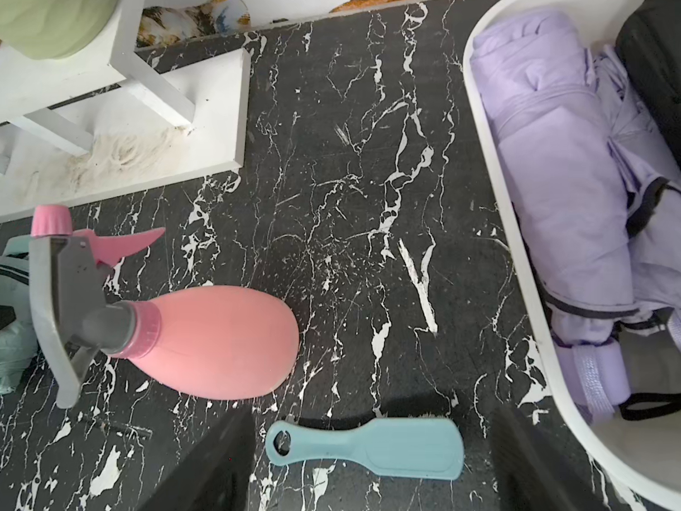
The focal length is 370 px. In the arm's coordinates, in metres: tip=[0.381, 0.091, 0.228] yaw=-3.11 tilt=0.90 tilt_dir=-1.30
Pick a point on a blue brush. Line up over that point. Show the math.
Blue brush: pixel (402, 448)
Spot straight below the gripper: (458, 397)
Offset right in the image ~ -0.040 m
Offset up in the image ~ -0.031 m
Image right, in the arm's axes = (cos(yaw), sin(yaw)) = (cos(-3.11), sin(-3.11)) = (-1.000, -0.032)
Image up, in the arm's axes = (-sin(yaw), cos(yaw)) = (0.032, -1.000)
Move = offset right * image right + offset up * image up = -0.040 * (-1.000, -0.032) + (-0.031) * (0.032, -1.000) = (0.039, 0.032) m
New position = tip + move = (0.381, 0.091) + (0.039, 0.032) = (0.420, 0.123) m
Length of the move = sqrt(0.039**2 + 0.032**2) = 0.050 m
Already lined up (within 0.02 m)? 0.050 >= 0.02, so no
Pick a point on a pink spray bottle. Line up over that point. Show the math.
Pink spray bottle: pixel (212, 338)
Spot straight below the gripper: (458, 397)
Offset right in the image ~ -0.149 m
Offset up in the image ~ 0.035 m
Image right, in the arm's axes = (cos(yaw), sin(yaw)) = (cos(-3.11), sin(-3.11)) = (-1.000, -0.032)
Image up, in the arm's axes = (-sin(yaw), cos(yaw)) = (0.032, -1.000)
Move = offset right * image right + offset up * image up = -0.149 * (-1.000, -0.032) + 0.035 * (0.032, -1.000) = (0.150, -0.030) m
New position = tip + move = (0.381, 0.091) + (0.150, -0.030) = (0.531, 0.061) m
Length of the move = sqrt(0.150**2 + (-0.030)**2) = 0.153 m
Already lined up (within 0.02 m)? 0.153 >= 0.02, so no
